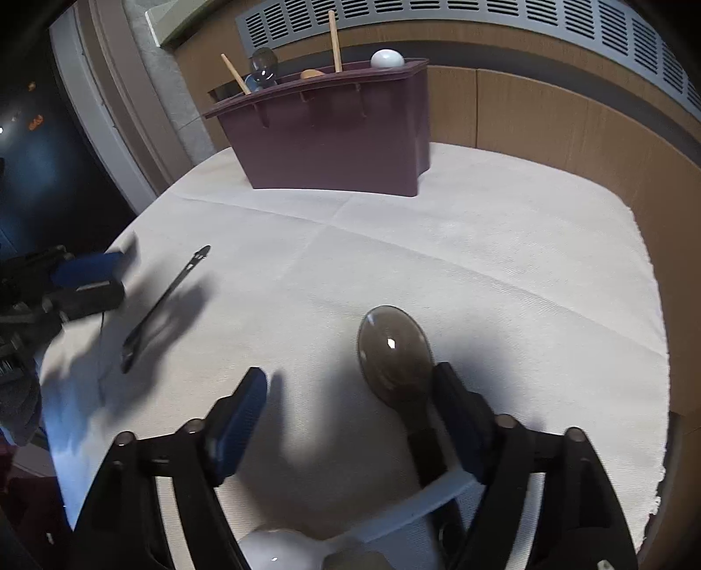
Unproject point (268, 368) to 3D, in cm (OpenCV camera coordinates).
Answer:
(-4.3, 3.7, 13.5)

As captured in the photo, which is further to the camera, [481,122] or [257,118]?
[481,122]

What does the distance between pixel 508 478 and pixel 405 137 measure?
186mm

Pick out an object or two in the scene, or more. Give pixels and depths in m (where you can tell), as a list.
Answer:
- dark slim utensil [133,341]: 0.170 m
- cloth [482,246]: 0.153 m
- white spoon [281,550]
- maroon utensil caddy [333,136]: 0.174 m
- dark translucent spoon [394,351]: 0.107 m

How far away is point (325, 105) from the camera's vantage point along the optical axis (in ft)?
0.50

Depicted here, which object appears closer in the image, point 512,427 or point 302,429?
point 512,427

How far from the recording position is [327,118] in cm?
16.1

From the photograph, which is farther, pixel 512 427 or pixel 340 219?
pixel 340 219

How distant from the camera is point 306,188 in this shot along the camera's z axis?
0.23 m

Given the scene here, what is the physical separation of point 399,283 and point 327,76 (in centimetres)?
13.9

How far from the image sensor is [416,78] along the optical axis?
0.13m

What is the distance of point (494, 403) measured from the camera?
0.10 meters

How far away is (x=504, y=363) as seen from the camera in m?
0.11

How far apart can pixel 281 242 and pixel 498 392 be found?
0.17 meters

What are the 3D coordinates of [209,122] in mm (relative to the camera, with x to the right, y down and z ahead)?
(-274, -344, 393)

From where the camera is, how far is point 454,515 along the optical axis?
76 millimetres

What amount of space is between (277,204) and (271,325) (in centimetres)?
12.7

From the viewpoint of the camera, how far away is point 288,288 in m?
0.17
